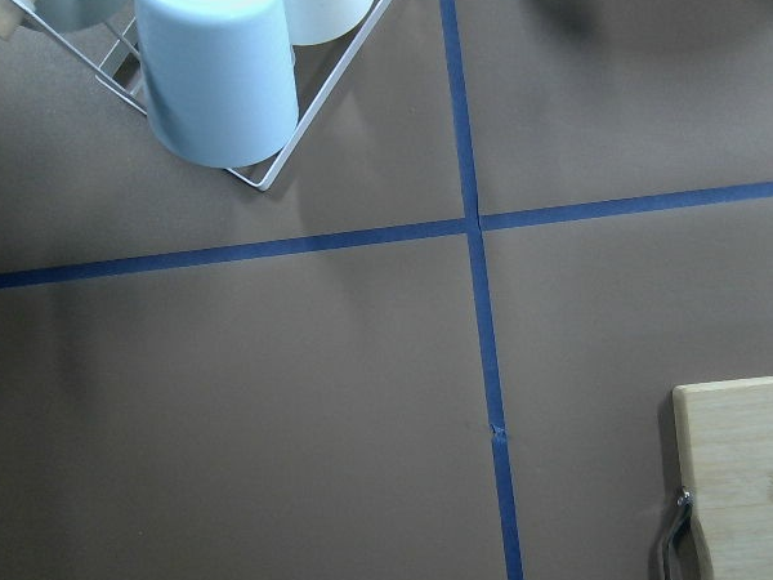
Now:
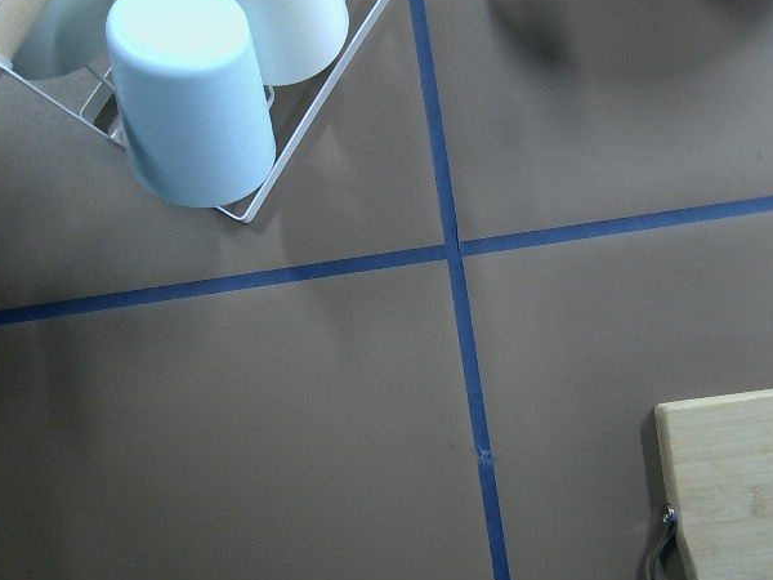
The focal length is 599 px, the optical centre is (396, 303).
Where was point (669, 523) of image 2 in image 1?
[684, 506]
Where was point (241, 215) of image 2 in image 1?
[258, 182]
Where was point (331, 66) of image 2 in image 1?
[355, 30]
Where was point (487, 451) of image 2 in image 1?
[502, 429]
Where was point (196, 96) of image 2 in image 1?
[223, 46]
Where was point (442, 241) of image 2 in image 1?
[462, 214]
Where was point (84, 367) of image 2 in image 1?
[94, 333]
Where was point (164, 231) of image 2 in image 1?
[178, 196]
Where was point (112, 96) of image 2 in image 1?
[131, 53]
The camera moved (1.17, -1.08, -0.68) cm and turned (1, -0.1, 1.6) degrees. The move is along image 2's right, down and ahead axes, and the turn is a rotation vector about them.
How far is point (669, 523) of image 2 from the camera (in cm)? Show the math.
Same point in image 1: (684, 506)
Lens distortion: small
Corrected for the turn = (684, 506) rotated by (-1, 0.1, -1.6) degrees = (693, 510)
Parallax in x = 693 - 669 = 24 px
Pixels from centre = 693 - 396 = 297 px
Depth = (focal length · move right - pixels from centre · move ahead) / parallax = (599 · 1.17 - 297 · (-0.68)) / 24 = (700.83 - (-201.96)) / 24 = 902.79 / 24 = 37.6 cm
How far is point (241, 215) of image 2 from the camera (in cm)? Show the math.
Same point in image 1: (258, 182)
Lens distortion: small
Corrected for the turn = (258, 182) rotated by (-1, 0.1, -1.6) degrees = (256, 197)
Parallax in y = 197 - 215 = -18 px
Pixels from centre = 197 - 303 = -106 px
Depth = (focal length · move down - pixels from centre · move ahead) / parallax = (599 · (-1.08) - (-106) · (-0.68)) / (-18) = (-646.92 - 72.08) / (-18) = -719 / (-18) = 39.9 cm
